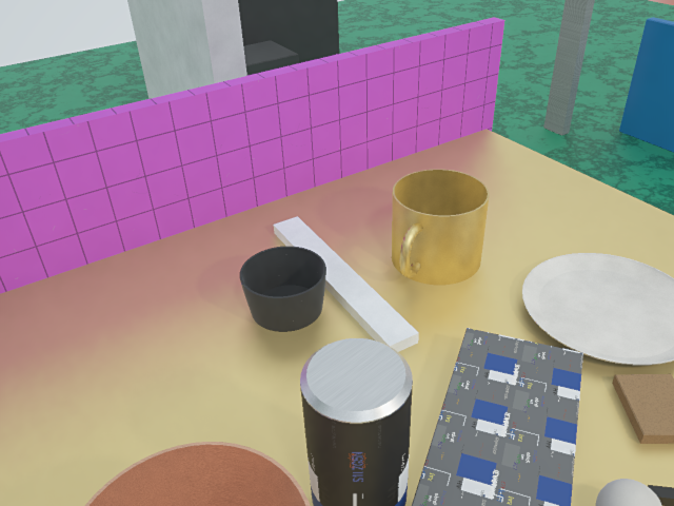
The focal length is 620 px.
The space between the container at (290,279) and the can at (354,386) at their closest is 141 millimetres.
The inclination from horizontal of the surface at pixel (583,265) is 20 degrees.
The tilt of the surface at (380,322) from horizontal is 0 degrees.
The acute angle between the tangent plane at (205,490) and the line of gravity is 6 degrees.
